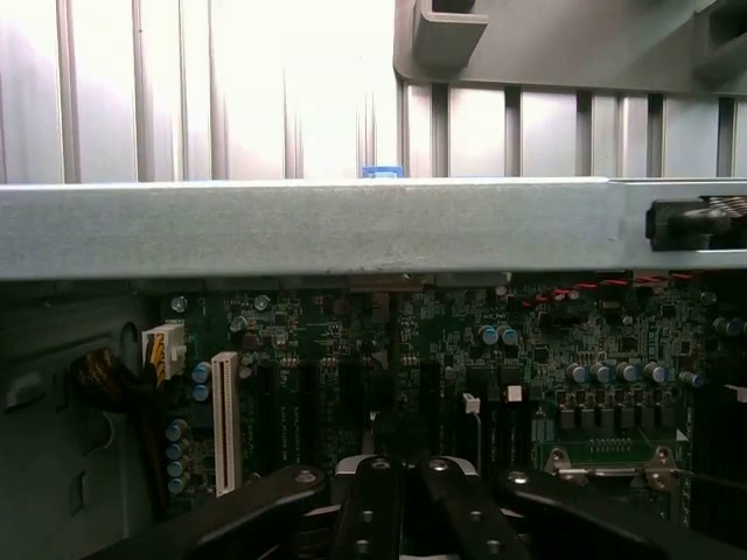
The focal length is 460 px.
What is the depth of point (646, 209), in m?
0.083
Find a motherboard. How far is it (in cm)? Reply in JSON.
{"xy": [566, 376], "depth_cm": 23.4}
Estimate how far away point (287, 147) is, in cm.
24.2
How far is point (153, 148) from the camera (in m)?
0.237
